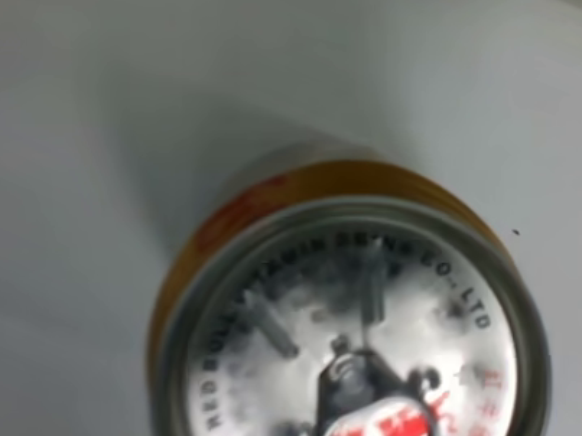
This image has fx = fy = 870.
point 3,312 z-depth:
20.2 centimeters
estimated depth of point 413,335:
12.4 centimeters
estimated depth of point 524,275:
19.7 centimeters
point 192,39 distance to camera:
19.5 centimeters
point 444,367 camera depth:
12.5 centimeters
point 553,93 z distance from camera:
19.3 centimeters
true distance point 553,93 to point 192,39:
8.2 centimeters
